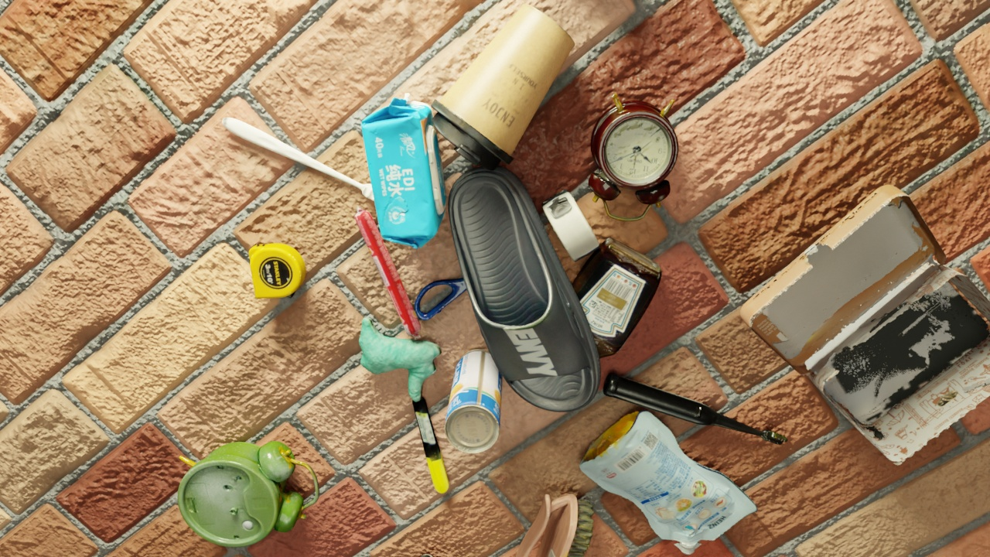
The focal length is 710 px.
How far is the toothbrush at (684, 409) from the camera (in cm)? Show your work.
Edges: (604, 382), (783, 443)
Real size across the line of sight ≈ 21.0 cm
Size in the image = sqrt((783 - 604)^2 + (443 - 382)^2) = 189 px
Distance from the camera = focal length * real size / size in the image = 710 * 21.0 / 189 = 78.9 cm
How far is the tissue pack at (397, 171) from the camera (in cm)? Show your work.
Edges: (393, 98), (418, 247)
Real size across the line of sight ≈ 14.6 cm
Size in the image = sqrt((418 - 393)^2 + (247 - 98)^2) = 151 px
Distance from the camera = focal length * real size / size in the image = 710 * 14.6 / 151 = 68.6 cm
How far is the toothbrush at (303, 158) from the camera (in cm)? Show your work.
Edges: (222, 119), (373, 194)
Real size across the line of sight ≈ 17.2 cm
Size in the image = sqrt((373 - 222)^2 + (194 - 119)^2) = 169 px
Distance from the camera = focal length * real size / size in the image = 710 * 17.2 / 169 = 72.3 cm
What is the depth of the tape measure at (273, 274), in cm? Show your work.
Edges: (250, 270), (306, 270)
Real size across the line of sight ≈ 5.9 cm
Size in the image = 306 - 250 = 56 px
Distance from the camera = focal length * real size / size in the image = 710 * 5.9 / 56 = 74.8 cm
